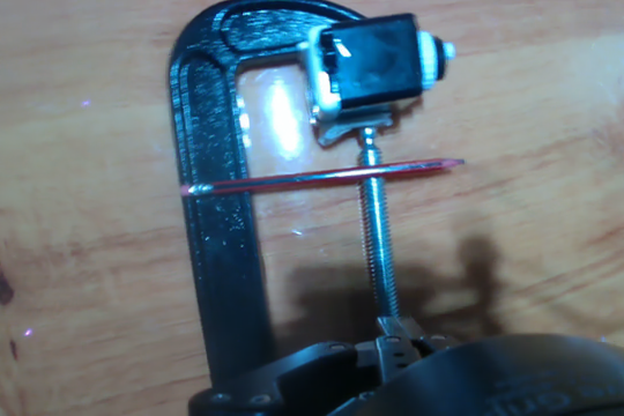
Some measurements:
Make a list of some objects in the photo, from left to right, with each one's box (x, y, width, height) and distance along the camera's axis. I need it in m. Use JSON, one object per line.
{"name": "red pencil", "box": [180, 158, 285, 38], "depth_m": 0.335}
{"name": "black servo motor", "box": [300, 14, 155, 108], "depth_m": 0.270}

